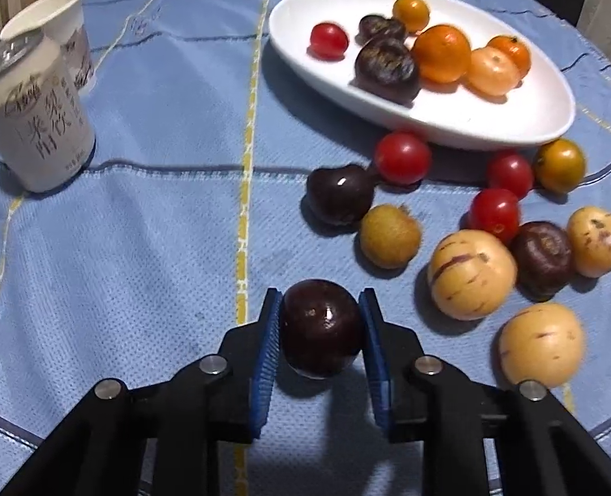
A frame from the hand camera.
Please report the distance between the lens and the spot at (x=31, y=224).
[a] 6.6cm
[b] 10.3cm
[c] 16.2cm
c
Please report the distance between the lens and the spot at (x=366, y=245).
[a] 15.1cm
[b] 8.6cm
a
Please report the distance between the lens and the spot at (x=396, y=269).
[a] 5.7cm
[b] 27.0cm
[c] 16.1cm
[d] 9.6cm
c
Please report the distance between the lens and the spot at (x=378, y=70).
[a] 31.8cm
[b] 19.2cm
b
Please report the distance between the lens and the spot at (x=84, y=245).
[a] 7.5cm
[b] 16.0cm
b
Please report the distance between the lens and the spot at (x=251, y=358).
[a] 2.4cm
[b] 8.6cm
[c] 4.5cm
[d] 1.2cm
b
